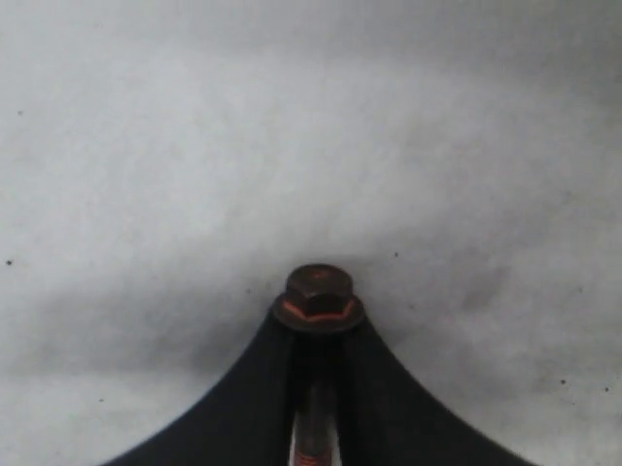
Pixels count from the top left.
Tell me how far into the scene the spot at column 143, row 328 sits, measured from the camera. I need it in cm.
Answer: approximately 11.6 centimetres
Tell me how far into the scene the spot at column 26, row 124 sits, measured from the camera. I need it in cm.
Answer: approximately 10.4 centimetres
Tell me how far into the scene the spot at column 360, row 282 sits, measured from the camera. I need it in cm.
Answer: approximately 11.3 centimetres
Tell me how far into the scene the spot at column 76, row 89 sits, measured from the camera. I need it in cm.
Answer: approximately 10.2 centimetres
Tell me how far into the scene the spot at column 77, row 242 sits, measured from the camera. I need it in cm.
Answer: approximately 11.0 centimetres
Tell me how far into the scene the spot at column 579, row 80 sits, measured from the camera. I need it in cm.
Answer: approximately 10.1 centimetres
